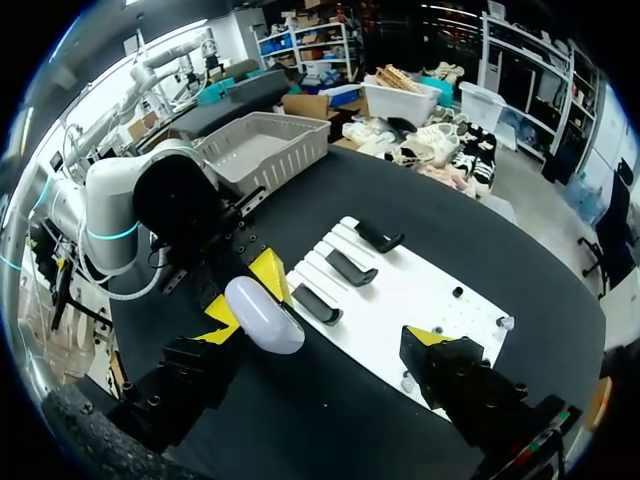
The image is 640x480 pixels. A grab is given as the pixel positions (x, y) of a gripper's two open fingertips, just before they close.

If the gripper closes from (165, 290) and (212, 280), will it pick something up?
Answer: Yes

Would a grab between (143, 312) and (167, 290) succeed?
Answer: No

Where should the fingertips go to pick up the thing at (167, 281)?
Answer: [[174, 311], [194, 273]]

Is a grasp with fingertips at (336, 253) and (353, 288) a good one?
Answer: No

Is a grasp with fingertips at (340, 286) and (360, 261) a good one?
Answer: Yes

